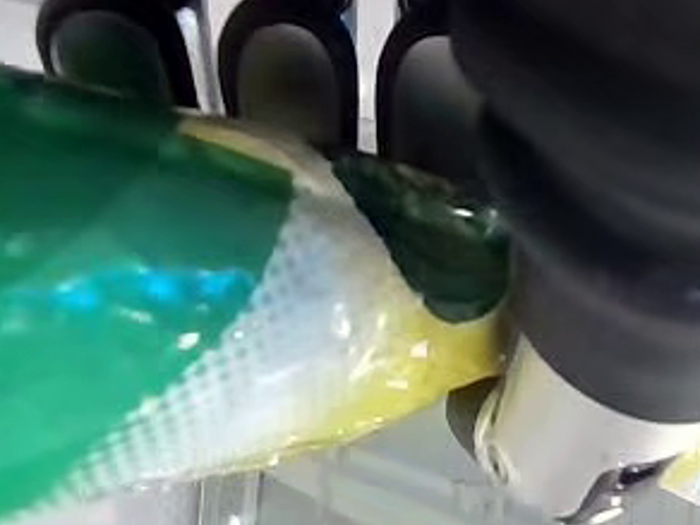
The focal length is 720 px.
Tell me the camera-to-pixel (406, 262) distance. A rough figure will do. Looks like 8 cm.
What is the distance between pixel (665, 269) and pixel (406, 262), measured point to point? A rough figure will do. Roughly 3 cm.
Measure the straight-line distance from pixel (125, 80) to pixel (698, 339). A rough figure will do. Close to 8 cm.
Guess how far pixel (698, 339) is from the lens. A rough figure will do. Depth: 7 cm.
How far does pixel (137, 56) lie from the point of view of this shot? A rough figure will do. About 10 cm from the camera.
